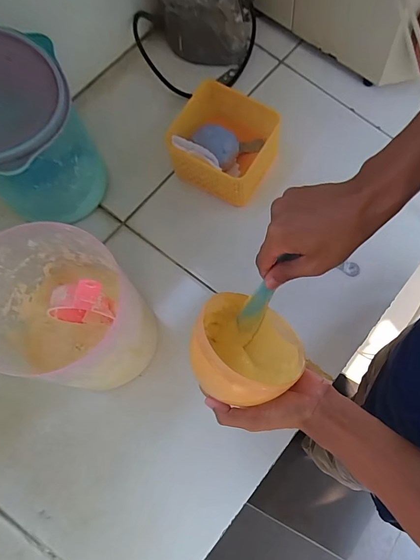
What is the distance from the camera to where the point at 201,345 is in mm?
300

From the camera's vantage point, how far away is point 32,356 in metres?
0.48

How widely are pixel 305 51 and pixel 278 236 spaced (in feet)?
1.73

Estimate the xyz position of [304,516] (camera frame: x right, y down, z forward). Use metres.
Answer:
(0.329, 0.849, 1.034)

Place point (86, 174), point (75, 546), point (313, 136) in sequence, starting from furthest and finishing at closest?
1. point (313, 136)
2. point (86, 174)
3. point (75, 546)

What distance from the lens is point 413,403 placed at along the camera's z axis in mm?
319

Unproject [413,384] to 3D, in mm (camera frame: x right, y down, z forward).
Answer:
(226, 116, 333)

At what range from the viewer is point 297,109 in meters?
0.66

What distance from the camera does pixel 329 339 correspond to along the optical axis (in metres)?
0.49

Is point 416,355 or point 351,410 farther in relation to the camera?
point 416,355

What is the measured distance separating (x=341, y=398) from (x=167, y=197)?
1.433 feet

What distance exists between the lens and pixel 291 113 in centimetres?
65.8

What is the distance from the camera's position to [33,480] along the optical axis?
1.493 feet

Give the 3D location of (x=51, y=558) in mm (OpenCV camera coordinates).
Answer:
(-198, 354, 411)

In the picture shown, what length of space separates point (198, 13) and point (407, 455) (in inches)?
27.08

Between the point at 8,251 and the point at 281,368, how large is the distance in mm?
321

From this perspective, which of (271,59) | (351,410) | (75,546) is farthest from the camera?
(271,59)

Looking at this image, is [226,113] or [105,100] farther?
[105,100]

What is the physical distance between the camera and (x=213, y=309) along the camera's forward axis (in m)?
0.37

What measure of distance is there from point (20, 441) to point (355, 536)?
1137mm

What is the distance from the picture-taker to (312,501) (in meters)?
1.05

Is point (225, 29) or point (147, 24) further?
point (147, 24)

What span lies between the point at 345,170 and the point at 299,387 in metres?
0.44
